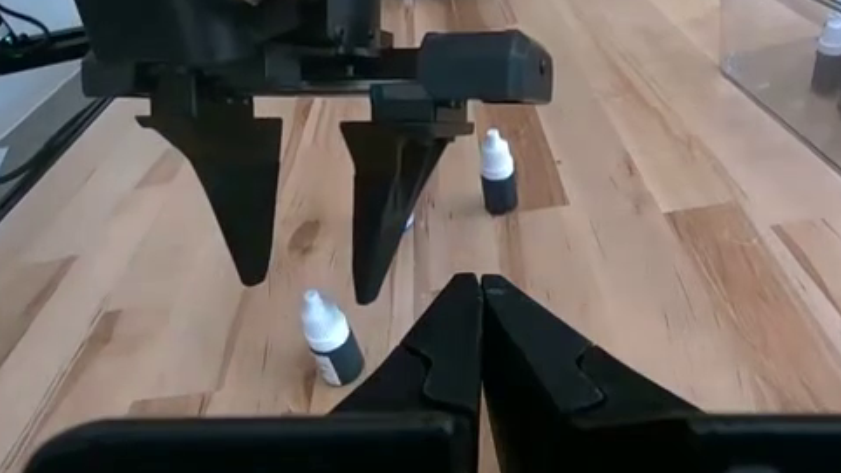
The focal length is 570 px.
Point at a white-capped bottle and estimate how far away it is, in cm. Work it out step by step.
Location: (499, 182)
Opposite edges: (493, 129), (502, 214)
Span in the image = √((502 - 493)² + (214 - 129)²) = 85 px
Physical span ≈ 4.9 cm
Depth = focal length × physical span / span in the image = 570 × 4.9 / 85 = 32.9 cm
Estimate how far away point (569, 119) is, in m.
0.387
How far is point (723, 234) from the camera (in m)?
0.276
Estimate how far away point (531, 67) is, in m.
0.172
